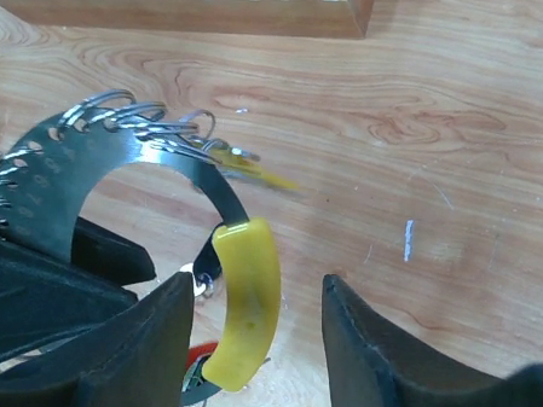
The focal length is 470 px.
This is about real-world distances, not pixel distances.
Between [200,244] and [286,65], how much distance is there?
14.6cm

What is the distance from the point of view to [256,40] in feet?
1.20

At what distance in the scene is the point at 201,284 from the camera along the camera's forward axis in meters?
0.34

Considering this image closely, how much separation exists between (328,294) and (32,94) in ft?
1.40

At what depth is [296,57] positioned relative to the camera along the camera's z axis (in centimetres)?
34.8

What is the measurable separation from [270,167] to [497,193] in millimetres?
149

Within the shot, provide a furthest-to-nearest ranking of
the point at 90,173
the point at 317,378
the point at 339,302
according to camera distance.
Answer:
1. the point at 317,378
2. the point at 90,173
3. the point at 339,302

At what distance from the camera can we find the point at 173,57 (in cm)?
39.4

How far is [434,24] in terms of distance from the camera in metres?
0.31

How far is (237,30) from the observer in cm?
36.8

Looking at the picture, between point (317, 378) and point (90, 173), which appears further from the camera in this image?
point (317, 378)

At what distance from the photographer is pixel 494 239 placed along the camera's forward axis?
0.27m

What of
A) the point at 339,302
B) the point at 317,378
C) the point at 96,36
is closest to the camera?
the point at 339,302

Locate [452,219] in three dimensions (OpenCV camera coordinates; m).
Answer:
(0.110, 0.010, 0.282)

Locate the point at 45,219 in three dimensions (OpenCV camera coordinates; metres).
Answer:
(-0.068, 0.005, 0.142)

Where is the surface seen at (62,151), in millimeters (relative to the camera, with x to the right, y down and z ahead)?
(-60, -15, 136)

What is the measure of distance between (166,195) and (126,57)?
13.7 centimetres

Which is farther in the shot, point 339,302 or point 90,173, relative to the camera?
point 90,173

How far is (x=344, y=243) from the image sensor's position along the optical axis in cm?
30.6

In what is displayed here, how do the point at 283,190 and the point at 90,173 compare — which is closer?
the point at 90,173

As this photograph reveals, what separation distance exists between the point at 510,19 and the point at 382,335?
0.28 metres

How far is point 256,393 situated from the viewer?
30.7cm
